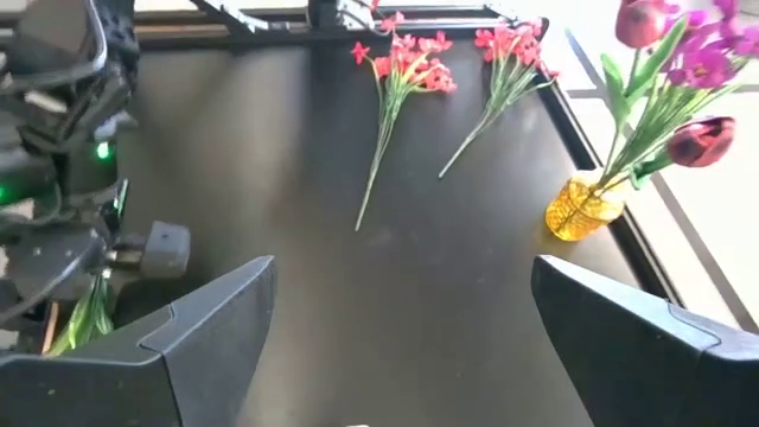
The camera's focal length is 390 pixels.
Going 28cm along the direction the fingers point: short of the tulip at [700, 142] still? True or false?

False.

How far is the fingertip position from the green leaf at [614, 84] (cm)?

I'd put it at 34.1cm.

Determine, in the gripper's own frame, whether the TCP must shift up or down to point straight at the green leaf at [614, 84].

You'd move up.

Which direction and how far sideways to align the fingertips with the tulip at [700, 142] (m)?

Probably 0.193m to the right.

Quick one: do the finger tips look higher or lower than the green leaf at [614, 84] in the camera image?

The finger tips are lower in the camera image.

